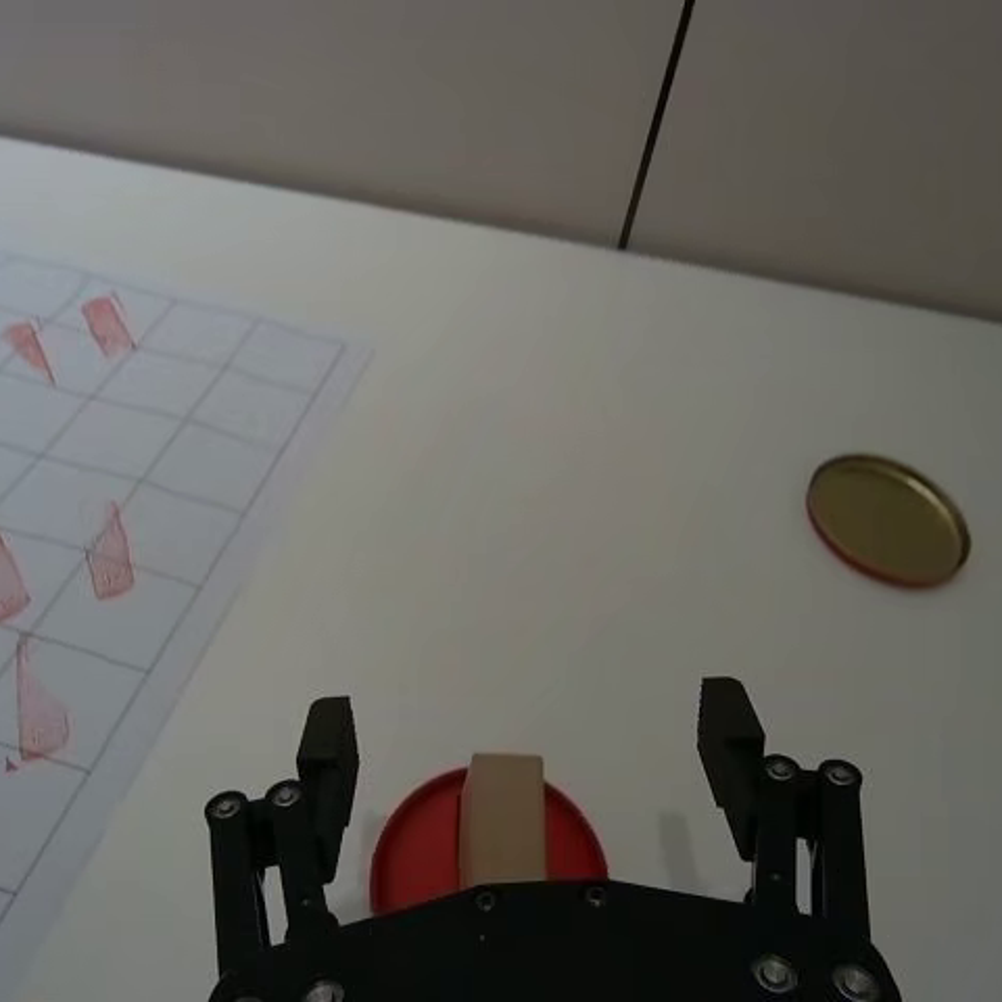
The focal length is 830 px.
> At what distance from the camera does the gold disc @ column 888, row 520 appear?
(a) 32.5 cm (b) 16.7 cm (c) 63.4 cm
a
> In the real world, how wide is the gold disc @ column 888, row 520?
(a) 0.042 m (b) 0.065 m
b
